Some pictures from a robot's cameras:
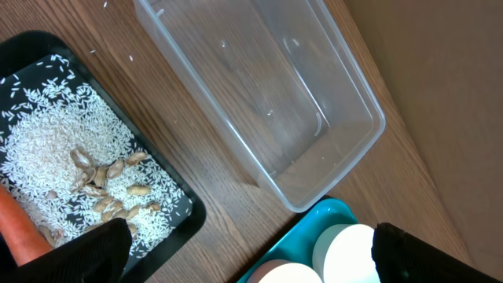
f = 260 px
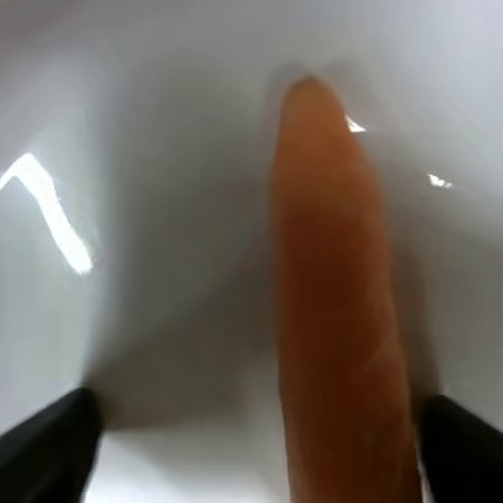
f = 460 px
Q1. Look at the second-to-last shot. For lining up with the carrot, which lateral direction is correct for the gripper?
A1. left

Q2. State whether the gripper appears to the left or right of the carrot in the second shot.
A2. left

